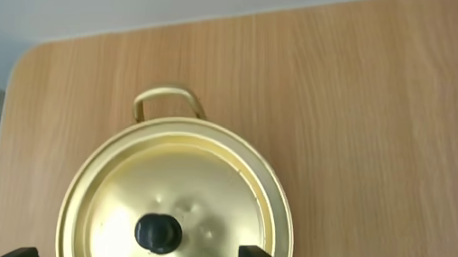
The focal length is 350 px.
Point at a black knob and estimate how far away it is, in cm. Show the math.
Position in the image: (157, 231)
Opposite edges: (134, 234), (181, 234)
Size in the image = 181 - 134 = 47 px
Actual size ≈ 3.2 cm
Depth = focal length * actual size / size in the image = 350 * 3.2 / 47 = 23.8 cm
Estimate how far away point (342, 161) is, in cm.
29.3
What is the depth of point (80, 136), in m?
0.375
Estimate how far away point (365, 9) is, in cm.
32.0
